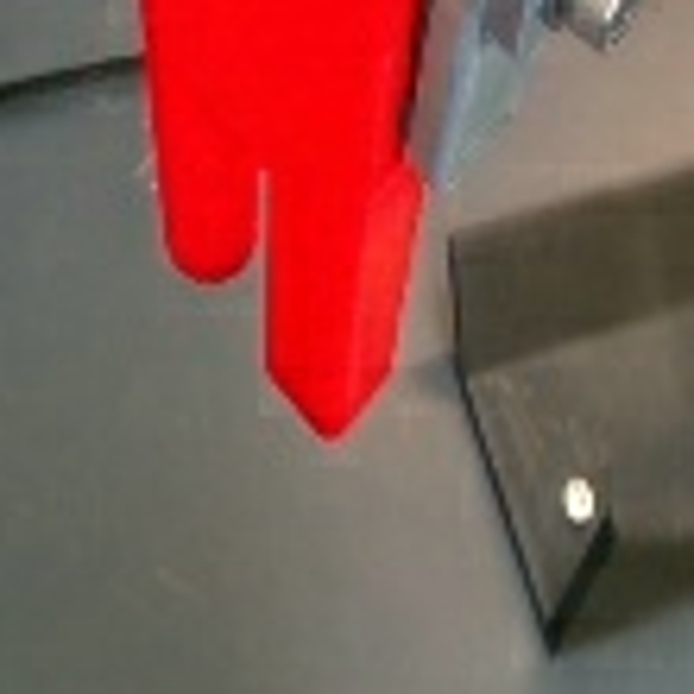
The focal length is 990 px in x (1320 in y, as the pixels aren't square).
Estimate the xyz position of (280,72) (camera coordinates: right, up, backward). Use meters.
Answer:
(-0.009, 0.028, -0.134)

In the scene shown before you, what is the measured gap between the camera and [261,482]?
357 millimetres

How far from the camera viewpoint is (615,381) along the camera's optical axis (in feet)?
1.24

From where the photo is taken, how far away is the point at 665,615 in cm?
35.3

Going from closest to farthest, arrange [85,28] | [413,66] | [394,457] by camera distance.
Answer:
[413,66], [394,457], [85,28]

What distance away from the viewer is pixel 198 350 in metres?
0.38

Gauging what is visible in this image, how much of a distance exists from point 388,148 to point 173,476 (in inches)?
9.35

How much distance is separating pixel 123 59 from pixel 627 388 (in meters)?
0.23

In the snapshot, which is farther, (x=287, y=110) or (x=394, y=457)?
(x=394, y=457)

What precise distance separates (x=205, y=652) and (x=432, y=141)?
0.764 ft

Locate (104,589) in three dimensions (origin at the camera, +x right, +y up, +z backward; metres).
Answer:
(-0.082, -0.061, -0.336)

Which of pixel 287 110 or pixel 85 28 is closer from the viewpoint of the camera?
pixel 287 110

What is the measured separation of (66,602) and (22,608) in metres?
0.01

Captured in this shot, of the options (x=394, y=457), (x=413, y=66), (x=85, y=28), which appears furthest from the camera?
(x=85, y=28)

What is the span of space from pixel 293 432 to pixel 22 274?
0.385 ft

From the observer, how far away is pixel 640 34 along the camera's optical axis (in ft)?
1.50

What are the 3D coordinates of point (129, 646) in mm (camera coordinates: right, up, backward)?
(-72, -73, -330)

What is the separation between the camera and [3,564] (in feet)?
1.10

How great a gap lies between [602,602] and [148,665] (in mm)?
143

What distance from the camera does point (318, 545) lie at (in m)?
0.35

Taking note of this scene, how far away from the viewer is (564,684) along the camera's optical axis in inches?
13.40

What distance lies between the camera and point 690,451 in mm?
369
